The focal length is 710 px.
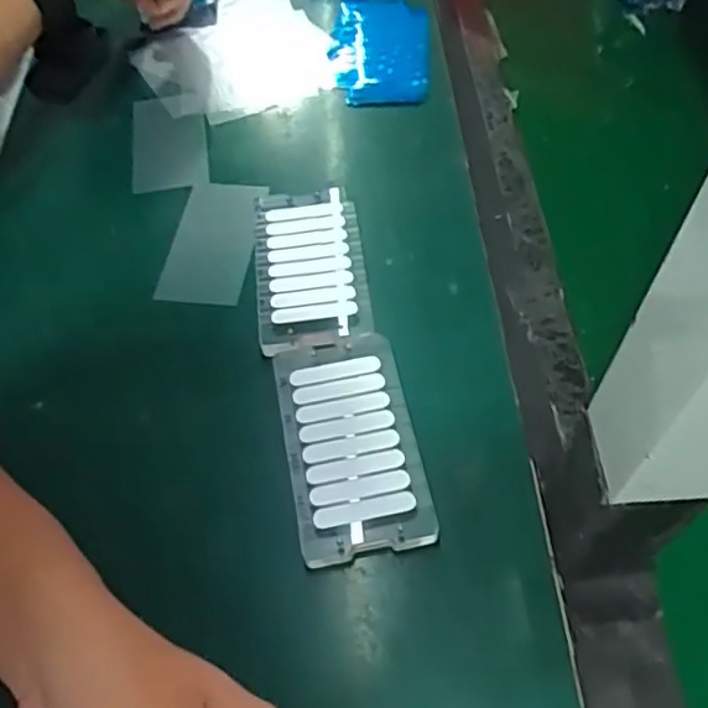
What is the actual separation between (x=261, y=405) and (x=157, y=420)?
0.192 feet

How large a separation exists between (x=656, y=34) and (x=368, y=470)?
485mm

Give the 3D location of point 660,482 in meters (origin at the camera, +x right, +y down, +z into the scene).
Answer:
(0.106, 0.045, 0.247)

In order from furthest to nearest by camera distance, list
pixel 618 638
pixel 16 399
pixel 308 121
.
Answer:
pixel 308 121 > pixel 16 399 > pixel 618 638

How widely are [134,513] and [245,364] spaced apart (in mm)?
103

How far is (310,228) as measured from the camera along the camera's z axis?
0.453 meters

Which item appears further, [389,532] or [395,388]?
[395,388]

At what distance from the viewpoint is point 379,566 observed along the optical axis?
35.0 centimetres

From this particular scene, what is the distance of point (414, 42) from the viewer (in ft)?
1.858

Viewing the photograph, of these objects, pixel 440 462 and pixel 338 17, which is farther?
pixel 338 17

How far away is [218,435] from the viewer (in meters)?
0.396

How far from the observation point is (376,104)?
1.733 feet

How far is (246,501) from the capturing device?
375 mm

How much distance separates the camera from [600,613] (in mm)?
326

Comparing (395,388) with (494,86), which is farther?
(494,86)

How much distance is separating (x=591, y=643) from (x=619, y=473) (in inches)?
4.58

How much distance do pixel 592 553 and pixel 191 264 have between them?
11.50 inches

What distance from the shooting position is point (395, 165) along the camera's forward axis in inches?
19.69

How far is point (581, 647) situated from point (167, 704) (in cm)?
18.5

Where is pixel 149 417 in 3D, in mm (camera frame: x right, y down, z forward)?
(-115, 36, 400)

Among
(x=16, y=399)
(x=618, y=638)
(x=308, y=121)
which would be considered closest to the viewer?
(x=618, y=638)

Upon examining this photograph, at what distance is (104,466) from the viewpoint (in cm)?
38.9

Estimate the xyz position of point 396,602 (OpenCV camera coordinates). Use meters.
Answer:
(0.020, 0.118, 0.338)
